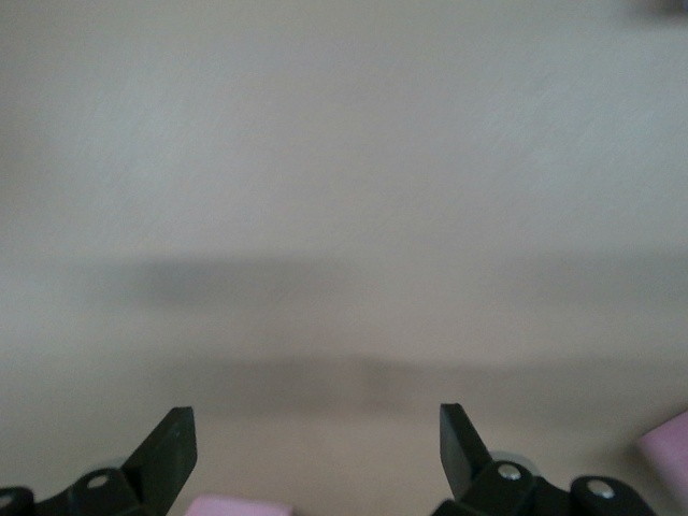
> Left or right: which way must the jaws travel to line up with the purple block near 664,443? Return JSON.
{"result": "right"}
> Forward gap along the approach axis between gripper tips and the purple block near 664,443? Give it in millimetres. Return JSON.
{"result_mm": 66}
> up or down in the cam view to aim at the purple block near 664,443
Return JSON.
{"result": "down"}
